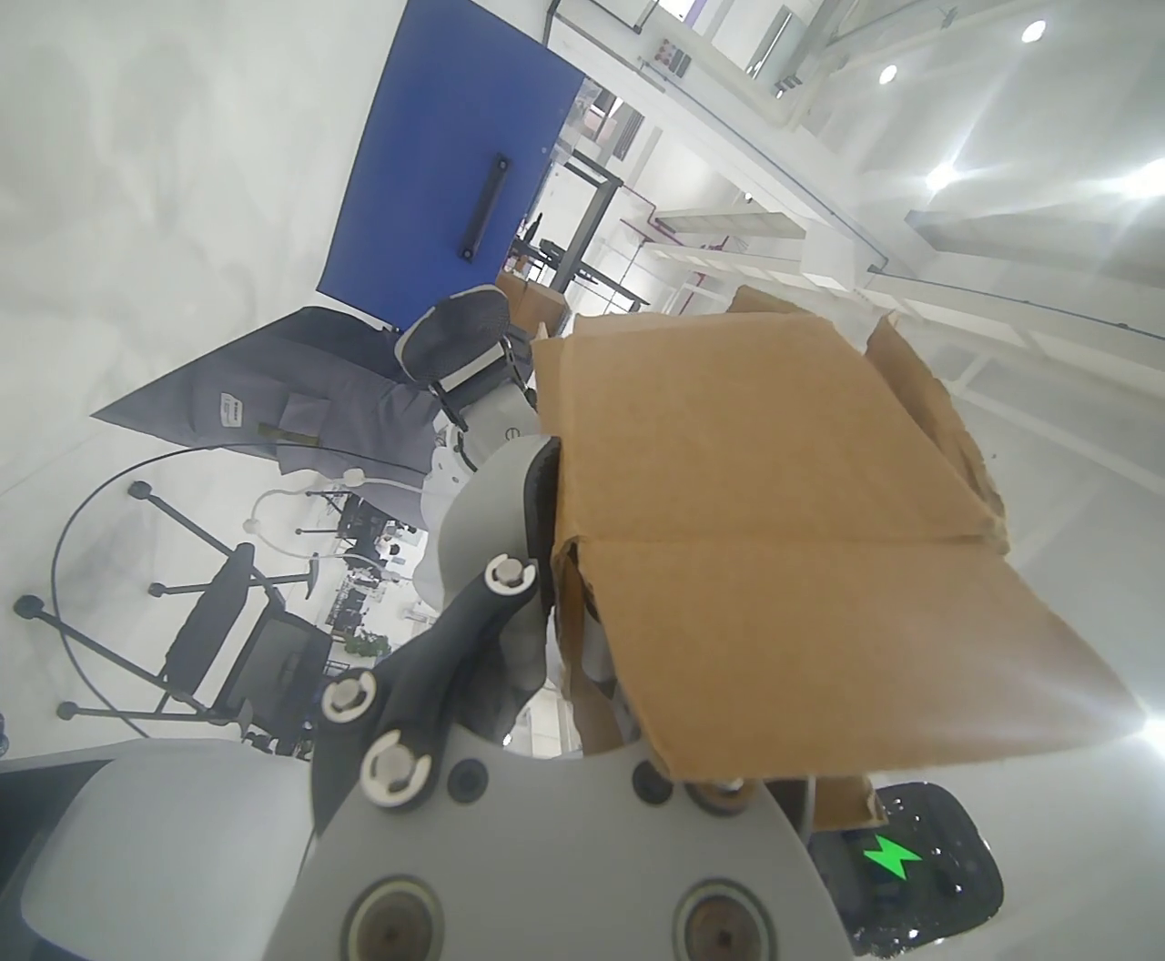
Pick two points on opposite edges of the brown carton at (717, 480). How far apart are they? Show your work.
True span ≈ 13.2 cm
Endpoints: (601, 318), (923, 766)
Apparent span = √((923 − 601)² + (766 − 318)²) = 552 px
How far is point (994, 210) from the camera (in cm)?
392.4
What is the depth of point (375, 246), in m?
0.57
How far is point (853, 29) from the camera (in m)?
4.42
